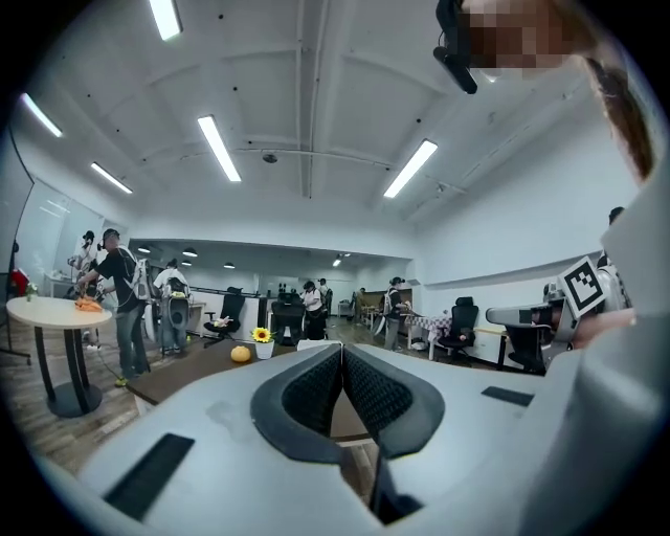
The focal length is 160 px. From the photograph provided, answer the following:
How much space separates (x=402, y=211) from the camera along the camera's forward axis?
12.251ft

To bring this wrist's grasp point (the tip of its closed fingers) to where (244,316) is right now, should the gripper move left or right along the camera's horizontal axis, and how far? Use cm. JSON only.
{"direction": "left", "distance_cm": 180.5}

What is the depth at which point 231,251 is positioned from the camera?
434.2 centimetres

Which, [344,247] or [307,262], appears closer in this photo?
[344,247]

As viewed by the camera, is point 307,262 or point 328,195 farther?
point 307,262

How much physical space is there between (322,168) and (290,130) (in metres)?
0.87

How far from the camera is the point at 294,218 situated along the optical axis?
10.748 feet

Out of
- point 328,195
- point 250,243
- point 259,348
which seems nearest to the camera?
point 259,348

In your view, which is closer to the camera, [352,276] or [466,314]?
[466,314]

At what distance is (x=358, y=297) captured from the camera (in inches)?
207.42

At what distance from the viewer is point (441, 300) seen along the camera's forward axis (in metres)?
2.96

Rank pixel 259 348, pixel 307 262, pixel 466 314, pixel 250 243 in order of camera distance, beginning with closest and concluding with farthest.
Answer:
pixel 259 348
pixel 466 314
pixel 250 243
pixel 307 262

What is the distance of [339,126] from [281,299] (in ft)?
8.76

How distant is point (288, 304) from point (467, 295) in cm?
303.1

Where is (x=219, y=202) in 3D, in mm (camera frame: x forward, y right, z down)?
(2961, -2717, -1492)

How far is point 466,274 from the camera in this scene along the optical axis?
2.36 metres

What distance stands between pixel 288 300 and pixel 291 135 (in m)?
2.59

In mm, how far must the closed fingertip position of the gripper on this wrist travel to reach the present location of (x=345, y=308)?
5392

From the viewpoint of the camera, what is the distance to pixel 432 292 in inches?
127.03

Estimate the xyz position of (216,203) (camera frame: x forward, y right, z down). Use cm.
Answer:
(294.5, -279.5, -147.1)

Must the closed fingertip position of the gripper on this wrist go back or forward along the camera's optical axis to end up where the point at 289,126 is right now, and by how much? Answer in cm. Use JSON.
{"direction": "forward", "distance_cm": 175.0}

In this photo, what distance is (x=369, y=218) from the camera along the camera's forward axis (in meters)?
3.60

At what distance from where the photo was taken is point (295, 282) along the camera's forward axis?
15.524ft

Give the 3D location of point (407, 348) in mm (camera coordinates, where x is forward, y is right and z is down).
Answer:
(2999, 1474, 1713)

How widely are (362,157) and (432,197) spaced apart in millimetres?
1587

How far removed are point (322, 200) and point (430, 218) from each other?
251.5 cm

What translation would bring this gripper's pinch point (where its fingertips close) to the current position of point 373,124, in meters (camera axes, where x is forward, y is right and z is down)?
(1.619, 0.477, -2.063)
